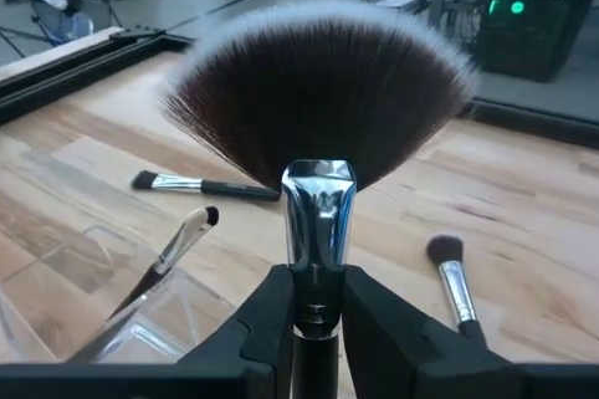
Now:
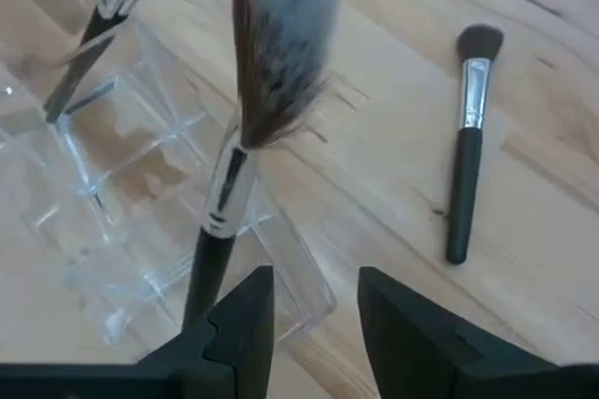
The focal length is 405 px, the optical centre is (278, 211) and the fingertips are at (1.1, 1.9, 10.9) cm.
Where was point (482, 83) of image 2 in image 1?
[461, 281]
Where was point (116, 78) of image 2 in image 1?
[132, 327]
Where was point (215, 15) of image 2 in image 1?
[217, 259]
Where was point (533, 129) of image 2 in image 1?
[518, 312]
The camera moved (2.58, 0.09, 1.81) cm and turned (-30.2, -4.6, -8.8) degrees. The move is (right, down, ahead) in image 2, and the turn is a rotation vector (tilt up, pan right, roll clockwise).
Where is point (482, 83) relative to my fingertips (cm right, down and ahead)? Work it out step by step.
Same point in image 1: (461, 281)
Lens distortion: small
Corrected for the turn = (461, 281) rotated by (30.2, 4.6, 8.8) degrees = (512, 93)
Shift in x = 512 − 482 = 30 px
Pixels from centre = 512 − 278 = 234 px
Depth = (focal length × move right − pixels from centre × move ahead) ÷ shift = (405 × 2.58 − 234 × 1.81) ÷ 30 = (1044.9 − 423.54) ÷ 30 = 621.36 ÷ 30 = 20.7 cm
Right of the camera = (x − centre x) × depth ÷ focal length = (482 − 278) × 20.7 ÷ 405 = 10.4 cm
Down from the camera = (y − centre y) × depth ÷ focal length = (83 − 211) × 20.7 ÷ 405 = -6.5 cm
Offset = (right, down, depth) − fingertips = (10.4, -6.5, 20.7) − (1.1, 1.9, 10.9) = (9.3, -8.4, 9.8) cm
Between the fingers? no
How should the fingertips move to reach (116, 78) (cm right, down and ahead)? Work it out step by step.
Same point in image 1: (132, 327)
Lens distortion: small
Corrected for the turn = (132, 327) rotated by (30.2, 4.6, 8.8) degrees = (169, 88)
Shift in x = 169 − 116 = 53 px
Pixels from centre = 169 − 278 = -109 px
Depth = (focal length × move right − pixels from centre × move ahead) ÷ shift = (405 × 2.58 − (-109) × 1.81) ÷ 53 = (1044.9 − (-197.29)) ÷ 53 = 1242.19 ÷ 53 = 23.4 cm
Right of the camera = (x − centre x) × depth ÷ focal length = (116 − 278) × 23.4 ÷ 405 = -9.4 cm
Down from the camera = (y − centre y) × depth ÷ focal length = (78 − 211) × 23.4 ÷ 405 = -7.7 cm
Offset = (right, down, depth) − fingertips = (-9.4, -7.7, 23.4) − (1.1, 1.9, 10.9) = (-10.5, -9.6, 12.5) cm
Between the fingers? no
